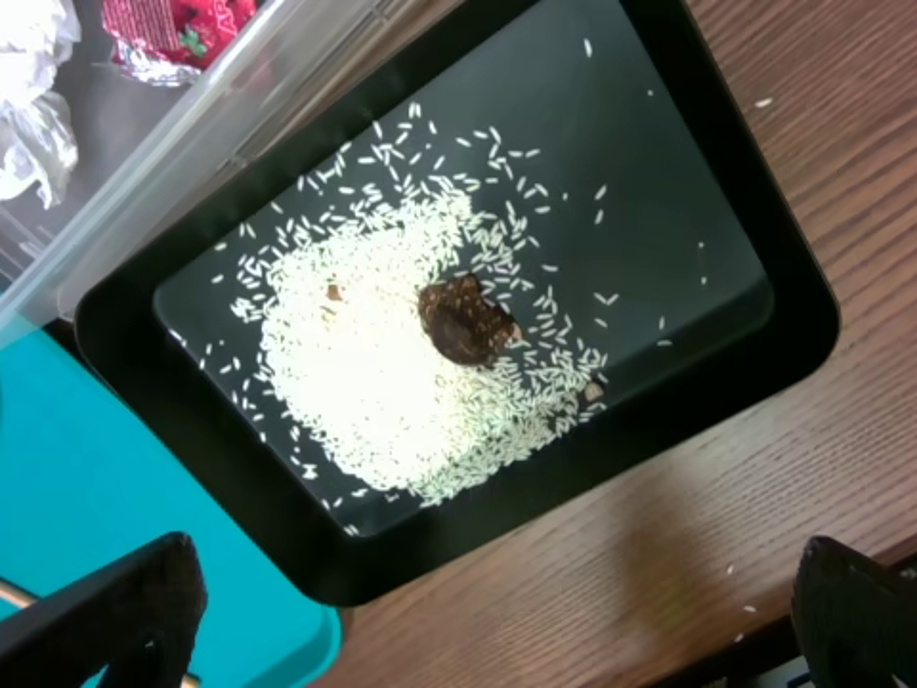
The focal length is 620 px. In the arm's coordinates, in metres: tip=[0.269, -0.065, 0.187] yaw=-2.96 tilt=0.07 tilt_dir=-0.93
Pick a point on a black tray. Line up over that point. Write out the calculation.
Black tray: at (753, 323)
Spot straight below the gripper: (511, 266)
Offset right in the picture ≈ 0.108 m
Offset up in the picture ≈ -0.025 m
Picture right, in the arm's axes = (cos(yaw), sin(yaw)) = (cos(-2.96), sin(-2.96)) = (-0.984, -0.181)
Picture up, in the arm's axes = (-sin(yaw), cos(yaw)) = (0.181, -0.984)
Move = offset right × picture right + offset up × picture up = 0.108 × (-0.984, -0.181) + (-0.025) × (0.181, -0.984) = (-0.111, 0.005) m
Target = tip + move = (0.269, -0.065) + (-0.111, 0.005) = (0.158, -0.060) m
Distance to move = √((-0.111)² + 0.005²) = 0.111 m
Lined up before moving (within 0.02 m)? 0.111 ≥ 0.02, so no
